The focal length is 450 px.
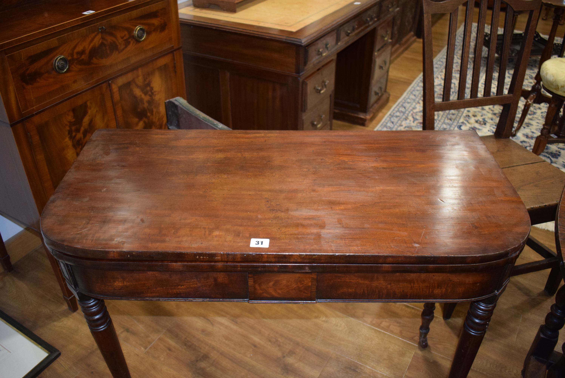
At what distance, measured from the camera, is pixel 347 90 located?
3463mm

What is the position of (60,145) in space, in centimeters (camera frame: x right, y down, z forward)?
(-81, -16, 164)

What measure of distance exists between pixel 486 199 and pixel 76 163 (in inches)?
44.0

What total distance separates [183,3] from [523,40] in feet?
6.05

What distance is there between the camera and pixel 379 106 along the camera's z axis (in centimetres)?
361

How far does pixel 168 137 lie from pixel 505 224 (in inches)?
38.7

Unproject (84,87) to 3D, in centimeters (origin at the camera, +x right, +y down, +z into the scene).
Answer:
(-72, -37, 166)

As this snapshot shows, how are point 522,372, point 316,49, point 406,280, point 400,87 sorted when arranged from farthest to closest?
point 400,87 > point 316,49 > point 522,372 > point 406,280

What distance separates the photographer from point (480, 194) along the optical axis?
118 centimetres

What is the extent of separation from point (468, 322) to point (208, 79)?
201cm

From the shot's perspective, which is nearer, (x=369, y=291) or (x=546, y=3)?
(x=369, y=291)

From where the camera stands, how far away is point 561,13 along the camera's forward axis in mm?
3264

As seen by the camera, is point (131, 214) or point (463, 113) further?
point (463, 113)

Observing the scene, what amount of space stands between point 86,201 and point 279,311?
1.09 meters

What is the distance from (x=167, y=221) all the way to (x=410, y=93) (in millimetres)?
3316

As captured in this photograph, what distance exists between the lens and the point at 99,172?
4.09 feet

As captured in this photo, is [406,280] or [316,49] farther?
[316,49]

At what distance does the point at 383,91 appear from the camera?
3678mm

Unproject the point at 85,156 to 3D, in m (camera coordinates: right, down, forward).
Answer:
(-0.57, -0.09, 1.32)

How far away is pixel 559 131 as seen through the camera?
3.09m

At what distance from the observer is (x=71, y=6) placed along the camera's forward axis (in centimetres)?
166

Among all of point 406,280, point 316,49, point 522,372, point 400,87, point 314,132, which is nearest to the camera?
point 406,280

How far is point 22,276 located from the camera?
2133 mm
